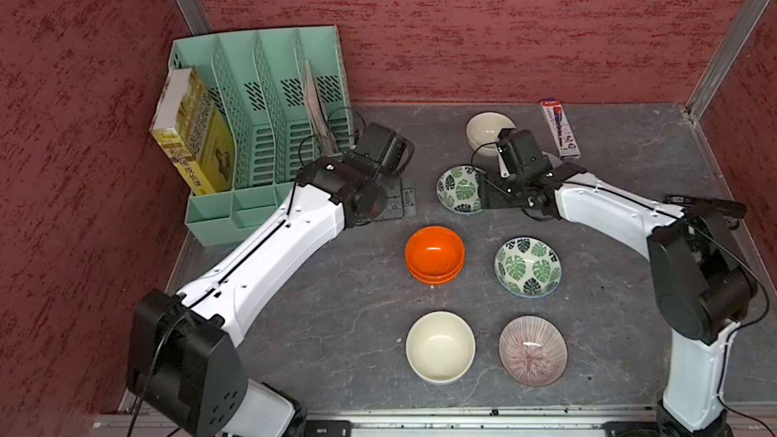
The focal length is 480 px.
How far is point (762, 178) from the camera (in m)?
1.020
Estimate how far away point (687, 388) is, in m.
0.609
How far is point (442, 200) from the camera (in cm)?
99.7
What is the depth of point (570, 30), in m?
1.094
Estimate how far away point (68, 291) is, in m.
0.716
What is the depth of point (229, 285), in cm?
45.4
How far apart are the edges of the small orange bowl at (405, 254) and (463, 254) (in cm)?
11.2
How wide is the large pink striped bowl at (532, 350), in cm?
11.6
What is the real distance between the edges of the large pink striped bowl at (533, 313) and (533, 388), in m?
0.118
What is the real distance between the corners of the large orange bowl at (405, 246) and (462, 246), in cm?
11.0
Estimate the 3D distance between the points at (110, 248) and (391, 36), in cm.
68.0
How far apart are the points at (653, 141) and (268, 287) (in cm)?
98.2
